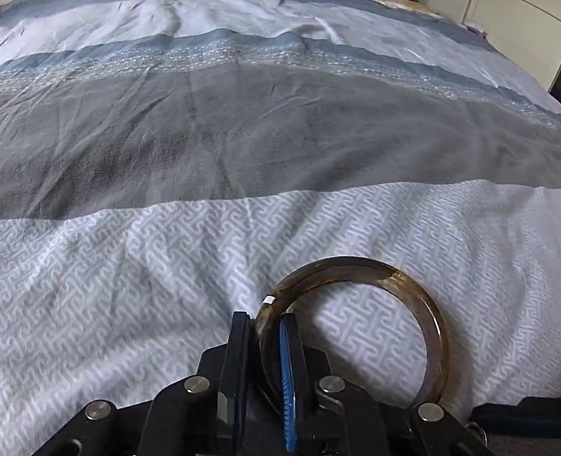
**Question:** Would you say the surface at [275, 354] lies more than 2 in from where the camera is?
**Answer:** yep

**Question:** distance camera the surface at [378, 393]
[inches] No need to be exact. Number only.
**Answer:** 4

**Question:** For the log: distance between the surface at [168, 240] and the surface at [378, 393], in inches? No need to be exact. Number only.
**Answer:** 4

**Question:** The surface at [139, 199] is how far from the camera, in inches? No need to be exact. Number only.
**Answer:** 6

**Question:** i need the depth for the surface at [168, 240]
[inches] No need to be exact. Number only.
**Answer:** 5

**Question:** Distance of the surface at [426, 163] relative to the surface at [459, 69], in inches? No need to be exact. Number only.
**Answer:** 15

